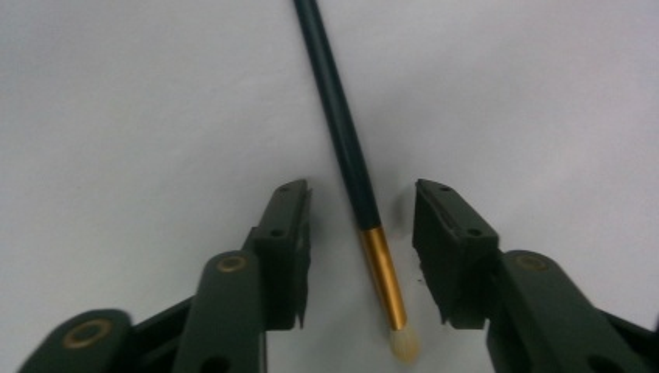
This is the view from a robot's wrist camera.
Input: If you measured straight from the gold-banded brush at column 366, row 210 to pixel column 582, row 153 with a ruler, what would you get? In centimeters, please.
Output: About 8.1 centimeters
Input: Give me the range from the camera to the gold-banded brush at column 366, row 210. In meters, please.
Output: About 0.108 meters
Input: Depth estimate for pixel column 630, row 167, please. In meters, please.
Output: About 0.121 meters
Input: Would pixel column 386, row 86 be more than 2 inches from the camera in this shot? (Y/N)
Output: Y
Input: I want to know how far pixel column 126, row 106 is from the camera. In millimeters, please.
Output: About 98 millimeters
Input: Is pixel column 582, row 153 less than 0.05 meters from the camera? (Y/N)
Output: N
